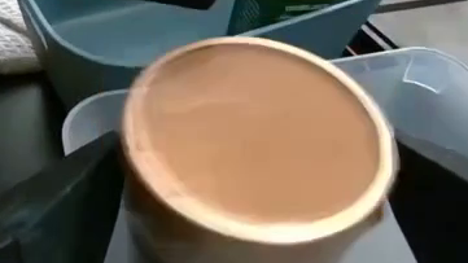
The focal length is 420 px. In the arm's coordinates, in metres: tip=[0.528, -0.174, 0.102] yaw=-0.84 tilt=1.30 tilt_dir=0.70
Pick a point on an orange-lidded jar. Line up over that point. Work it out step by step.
Orange-lidded jar: at (256, 166)
Going straight down, the gripper lands at: (249, 153)
Gap right in the picture ≈ -0.002 m
Gap up in the picture ≈ -0.017 m
Picture right, in the arm's axes = (cos(yaw), sin(yaw)) = (cos(-0.84), sin(-0.84)) = (0.667, -0.745)
Picture up, in the arm's axes = (-sin(yaw), cos(yaw)) = (0.745, 0.667)
Move = gap right × picture right + gap up × picture up = -0.002 × (0.667, -0.745) + (-0.017) × (0.745, 0.667) = (-0.014, -0.010) m
Target = tip + move = (0.528, -0.174) + (-0.014, -0.010) = (0.514, -0.184) m
Length of the move = √((-0.014)² + (-0.010)²) = 0.017 m
Lined up to begin with (within 0.02 m)? 0.017 < 0.02, so yes
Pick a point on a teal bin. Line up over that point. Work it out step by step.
Teal bin: at (180, 23)
Going straight down, the gripper lands at: (249, 153)
Gap right in the picture ≈ -0.023 m
Gap up in the picture ≈ 0.201 m
Picture right, in the arm's axes = (cos(yaw), sin(yaw)) = (cos(-0.84), sin(-0.84)) = (0.667, -0.745)
Picture up, in the arm's axes = (-sin(yaw), cos(yaw)) = (0.745, 0.667)
Move = gap right × picture right + gap up × picture up = -0.023 × (0.667, -0.745) + 0.201 × (0.745, 0.667) = (0.134, 0.151) m
Target = tip + move = (0.528, -0.174) + (0.134, 0.151) = (0.662, -0.023) m
Length of the move = √(0.134² + 0.151²) = 0.202 m
Lined up to begin with (within 0.02 m)? 0.202 ≥ 0.02, so no
